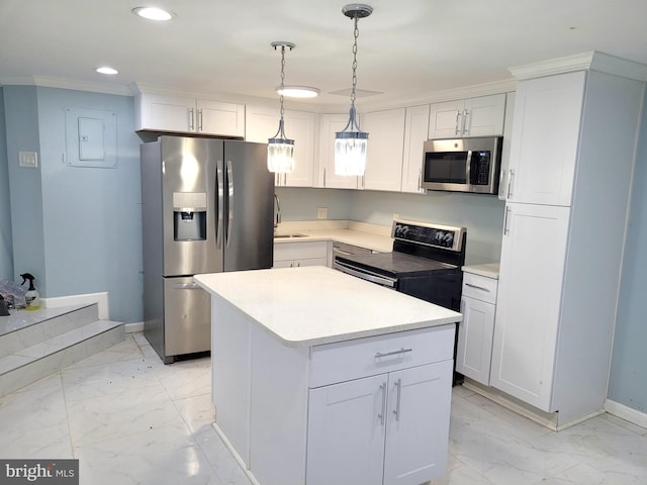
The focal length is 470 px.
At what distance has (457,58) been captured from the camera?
269 cm

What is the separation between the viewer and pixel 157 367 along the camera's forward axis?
3611 millimetres

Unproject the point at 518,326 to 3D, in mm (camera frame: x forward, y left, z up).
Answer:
(2986, -1228, -533)

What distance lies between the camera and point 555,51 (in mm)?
2482

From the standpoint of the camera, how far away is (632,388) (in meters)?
3.02

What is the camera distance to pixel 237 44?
254 centimetres

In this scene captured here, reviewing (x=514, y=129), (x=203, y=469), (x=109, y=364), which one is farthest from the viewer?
(x=109, y=364)

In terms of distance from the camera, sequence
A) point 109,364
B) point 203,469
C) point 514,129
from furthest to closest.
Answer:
point 109,364 > point 514,129 > point 203,469

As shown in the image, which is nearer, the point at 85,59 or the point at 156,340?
the point at 85,59

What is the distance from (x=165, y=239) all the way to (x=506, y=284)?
2.45 metres

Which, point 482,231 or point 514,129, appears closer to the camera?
point 514,129

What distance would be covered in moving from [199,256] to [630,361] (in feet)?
10.1

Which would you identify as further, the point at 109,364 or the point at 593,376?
the point at 109,364

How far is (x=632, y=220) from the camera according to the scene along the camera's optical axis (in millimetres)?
2979

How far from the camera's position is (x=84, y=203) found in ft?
13.1

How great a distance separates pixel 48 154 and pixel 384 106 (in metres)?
2.86

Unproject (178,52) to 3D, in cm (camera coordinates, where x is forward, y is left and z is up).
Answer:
(273, 84, 110)

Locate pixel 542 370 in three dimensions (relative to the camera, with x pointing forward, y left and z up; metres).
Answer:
(2.86, -1.32, -0.77)

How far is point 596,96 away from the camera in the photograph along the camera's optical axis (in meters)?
2.64

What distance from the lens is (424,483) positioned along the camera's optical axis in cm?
223

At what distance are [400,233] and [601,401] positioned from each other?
6.06 feet

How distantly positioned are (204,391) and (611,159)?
2.97 m

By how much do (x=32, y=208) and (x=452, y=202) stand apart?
11.4ft
